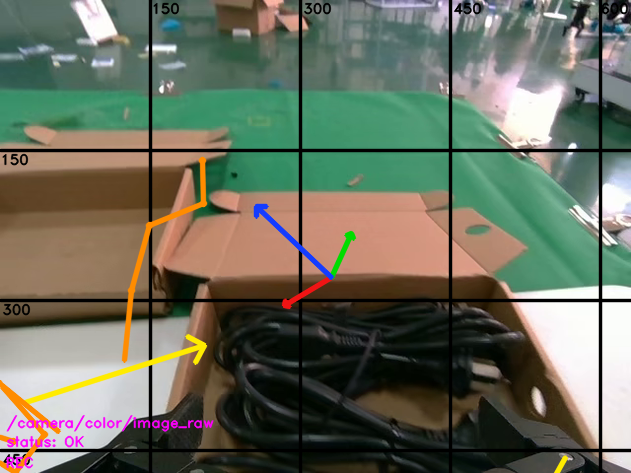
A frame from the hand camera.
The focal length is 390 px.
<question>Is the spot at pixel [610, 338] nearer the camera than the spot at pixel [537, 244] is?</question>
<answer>Yes.</answer>
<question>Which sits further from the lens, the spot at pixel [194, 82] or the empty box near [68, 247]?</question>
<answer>The spot at pixel [194, 82].</answer>
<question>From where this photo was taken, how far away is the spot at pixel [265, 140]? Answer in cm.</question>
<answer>63.6 cm.</answer>
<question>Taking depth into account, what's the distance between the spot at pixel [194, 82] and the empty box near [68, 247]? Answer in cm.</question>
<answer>296.6 cm.</answer>
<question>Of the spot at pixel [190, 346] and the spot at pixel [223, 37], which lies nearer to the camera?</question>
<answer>The spot at pixel [190, 346].</answer>
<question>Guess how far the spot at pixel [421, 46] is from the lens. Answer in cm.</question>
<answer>426.2 cm.</answer>
